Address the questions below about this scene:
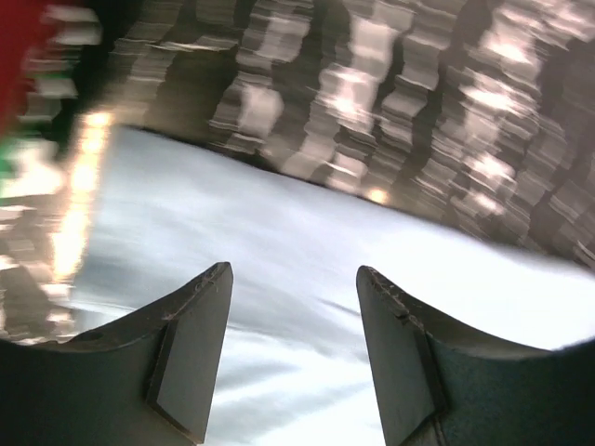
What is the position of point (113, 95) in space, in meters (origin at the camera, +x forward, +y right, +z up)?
(0.193, -0.100, 0.071)

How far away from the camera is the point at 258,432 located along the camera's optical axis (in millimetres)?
304

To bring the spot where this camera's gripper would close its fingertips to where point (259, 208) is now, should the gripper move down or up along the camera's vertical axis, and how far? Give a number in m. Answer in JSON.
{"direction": "up", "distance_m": 0.031}

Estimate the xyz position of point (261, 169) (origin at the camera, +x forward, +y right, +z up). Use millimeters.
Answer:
(229, -23, 36)

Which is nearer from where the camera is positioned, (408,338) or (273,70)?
(408,338)

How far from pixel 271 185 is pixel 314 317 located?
0.111 m

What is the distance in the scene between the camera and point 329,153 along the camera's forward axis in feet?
0.780

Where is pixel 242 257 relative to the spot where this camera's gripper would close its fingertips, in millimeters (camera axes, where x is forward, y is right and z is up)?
(97, -37, -2)

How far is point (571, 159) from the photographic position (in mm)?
295

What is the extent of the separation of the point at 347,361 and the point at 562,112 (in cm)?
26.0

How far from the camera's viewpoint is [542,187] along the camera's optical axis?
298 millimetres

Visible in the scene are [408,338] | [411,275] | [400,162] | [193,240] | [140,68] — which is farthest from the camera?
[411,275]

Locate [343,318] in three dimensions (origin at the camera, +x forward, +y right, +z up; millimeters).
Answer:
(288, 35, -73)

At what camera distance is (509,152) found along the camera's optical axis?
0.908 feet

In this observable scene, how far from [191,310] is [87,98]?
6.14 inches

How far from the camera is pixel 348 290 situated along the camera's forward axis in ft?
0.917

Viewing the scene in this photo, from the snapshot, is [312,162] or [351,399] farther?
[351,399]

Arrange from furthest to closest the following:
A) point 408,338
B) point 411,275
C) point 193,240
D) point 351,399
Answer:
point 351,399, point 411,275, point 193,240, point 408,338

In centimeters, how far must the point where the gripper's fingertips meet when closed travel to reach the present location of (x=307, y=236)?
10.6

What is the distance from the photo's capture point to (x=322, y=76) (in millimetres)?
219

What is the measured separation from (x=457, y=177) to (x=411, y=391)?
22.6 centimetres

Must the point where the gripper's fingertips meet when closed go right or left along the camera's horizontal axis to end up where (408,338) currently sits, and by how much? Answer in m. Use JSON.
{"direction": "right", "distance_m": 0.027}

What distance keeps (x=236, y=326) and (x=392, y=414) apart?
182 mm

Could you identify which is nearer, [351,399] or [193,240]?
[193,240]

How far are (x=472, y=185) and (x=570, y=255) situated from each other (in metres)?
0.146

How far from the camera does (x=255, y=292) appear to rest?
0.258 metres

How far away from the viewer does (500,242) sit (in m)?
0.307
